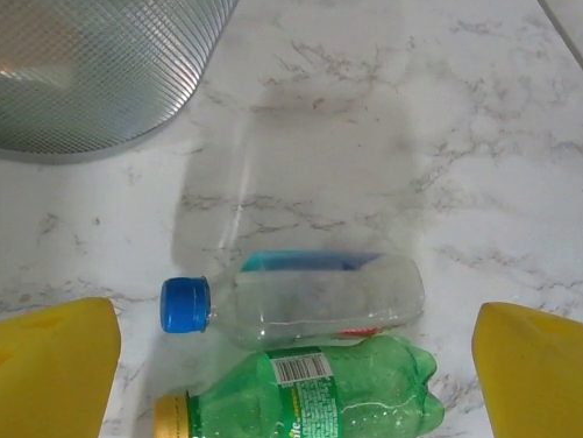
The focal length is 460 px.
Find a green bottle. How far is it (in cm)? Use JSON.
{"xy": [305, 404], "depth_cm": 23.1}
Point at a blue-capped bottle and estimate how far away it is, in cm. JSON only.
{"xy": [284, 297], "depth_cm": 27.7}
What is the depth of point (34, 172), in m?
0.279
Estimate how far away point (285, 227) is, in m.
0.333
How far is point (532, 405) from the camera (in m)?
0.073
